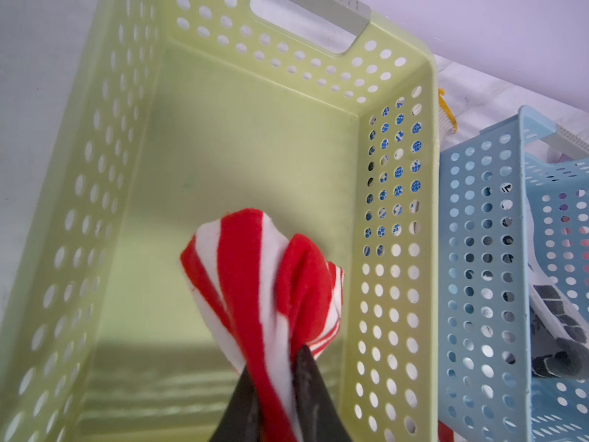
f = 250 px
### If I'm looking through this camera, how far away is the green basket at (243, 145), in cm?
approx. 20.4 cm

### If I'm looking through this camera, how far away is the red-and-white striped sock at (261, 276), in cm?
approx. 8.2 cm

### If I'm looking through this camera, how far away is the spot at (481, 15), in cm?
approx. 31.0 cm

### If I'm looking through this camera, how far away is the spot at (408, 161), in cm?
approx. 19.8 cm

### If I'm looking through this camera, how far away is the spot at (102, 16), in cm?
approx. 10.4 cm

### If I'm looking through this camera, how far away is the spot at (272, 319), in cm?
approx. 7.7 cm

